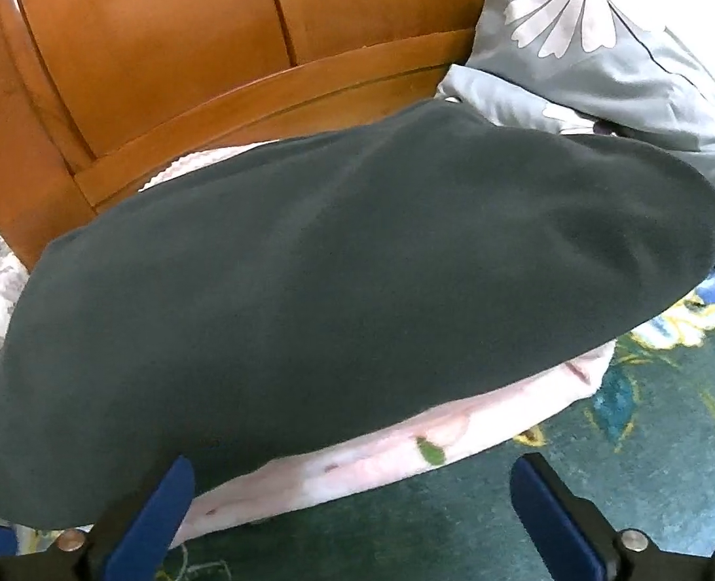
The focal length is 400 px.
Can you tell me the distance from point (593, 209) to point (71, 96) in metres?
0.50

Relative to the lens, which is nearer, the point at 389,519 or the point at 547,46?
the point at 389,519

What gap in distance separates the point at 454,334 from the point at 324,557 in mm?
138

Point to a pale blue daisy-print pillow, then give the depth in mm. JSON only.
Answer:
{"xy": [613, 45], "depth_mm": 277}

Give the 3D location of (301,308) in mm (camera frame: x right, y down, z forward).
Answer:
(-21, 7, 152)

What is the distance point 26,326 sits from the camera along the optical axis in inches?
7.08

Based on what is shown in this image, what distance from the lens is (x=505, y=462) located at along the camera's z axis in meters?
0.20

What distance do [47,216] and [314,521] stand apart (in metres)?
0.47

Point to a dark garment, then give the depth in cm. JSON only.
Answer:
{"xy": [325, 300], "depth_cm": 15.3}

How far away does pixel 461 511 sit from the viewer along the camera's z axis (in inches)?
7.21

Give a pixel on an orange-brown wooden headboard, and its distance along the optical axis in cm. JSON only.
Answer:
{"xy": [155, 25], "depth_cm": 33.5}

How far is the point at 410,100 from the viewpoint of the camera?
20.58 inches

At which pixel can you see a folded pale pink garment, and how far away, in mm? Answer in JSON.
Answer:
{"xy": [384, 451], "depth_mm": 193}

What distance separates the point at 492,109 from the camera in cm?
39.7

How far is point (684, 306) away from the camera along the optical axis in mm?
248

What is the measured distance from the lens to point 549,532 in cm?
7.5

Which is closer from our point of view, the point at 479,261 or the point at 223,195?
the point at 479,261

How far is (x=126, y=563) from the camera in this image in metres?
0.06

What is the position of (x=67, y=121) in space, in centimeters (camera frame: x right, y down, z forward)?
(-32.7, -20.9, 34.5)

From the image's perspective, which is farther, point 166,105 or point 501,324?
point 166,105

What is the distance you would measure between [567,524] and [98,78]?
0.52 metres
